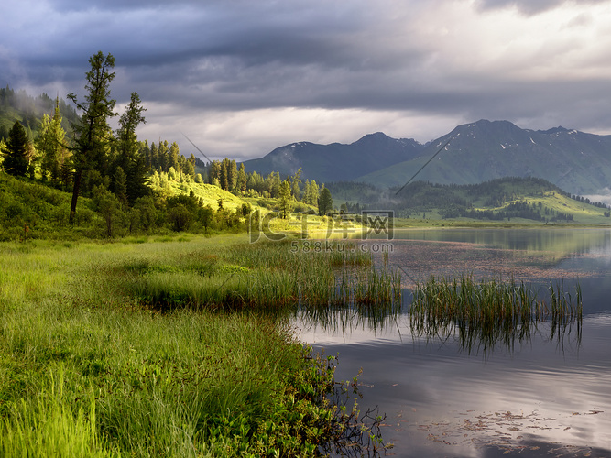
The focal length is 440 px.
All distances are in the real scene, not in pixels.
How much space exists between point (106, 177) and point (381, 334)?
63.1 meters

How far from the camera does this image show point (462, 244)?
76.1m

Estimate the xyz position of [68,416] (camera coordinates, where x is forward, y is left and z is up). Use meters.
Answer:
(5.85, 3.11, -2.46)

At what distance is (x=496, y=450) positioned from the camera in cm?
774

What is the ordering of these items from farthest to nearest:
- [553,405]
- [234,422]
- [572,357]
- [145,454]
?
1. [572,357]
2. [553,405]
3. [234,422]
4. [145,454]

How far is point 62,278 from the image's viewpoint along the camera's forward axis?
56.8 feet

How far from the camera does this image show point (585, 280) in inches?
1300

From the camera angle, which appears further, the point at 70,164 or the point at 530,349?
the point at 70,164

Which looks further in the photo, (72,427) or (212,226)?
(212,226)

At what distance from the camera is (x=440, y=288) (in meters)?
18.2

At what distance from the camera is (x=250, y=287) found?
19.2 m

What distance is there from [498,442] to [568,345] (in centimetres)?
885

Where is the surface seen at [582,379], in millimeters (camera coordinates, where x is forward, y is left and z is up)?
(11549, -7448, -4060)

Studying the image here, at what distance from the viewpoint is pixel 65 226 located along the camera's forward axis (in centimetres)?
4704

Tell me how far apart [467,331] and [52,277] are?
52.2 ft

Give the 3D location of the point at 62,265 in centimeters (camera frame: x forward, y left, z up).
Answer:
(2144, 1165, -175)

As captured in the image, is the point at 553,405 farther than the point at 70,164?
No

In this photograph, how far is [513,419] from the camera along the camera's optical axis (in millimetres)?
8924

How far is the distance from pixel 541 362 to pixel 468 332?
3.26m

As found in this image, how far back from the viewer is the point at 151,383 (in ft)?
23.5

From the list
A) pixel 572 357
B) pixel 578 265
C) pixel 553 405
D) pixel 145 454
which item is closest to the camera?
pixel 145 454

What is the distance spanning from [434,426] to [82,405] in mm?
6308

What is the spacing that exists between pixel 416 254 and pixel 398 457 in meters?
45.7
